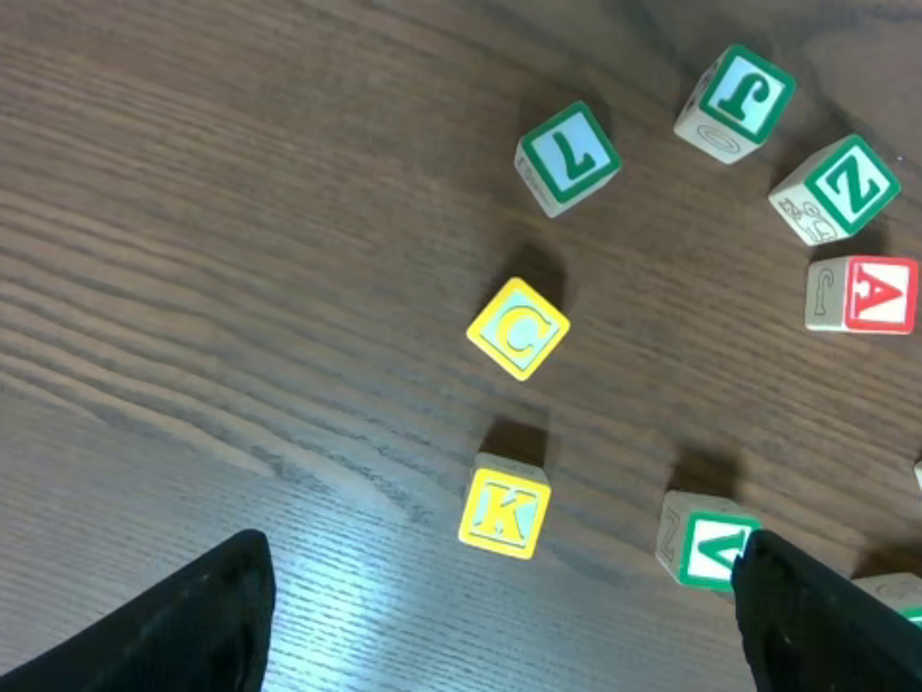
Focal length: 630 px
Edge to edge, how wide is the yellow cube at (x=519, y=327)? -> 30 mm
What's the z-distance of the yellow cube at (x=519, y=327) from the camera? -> 240 mm
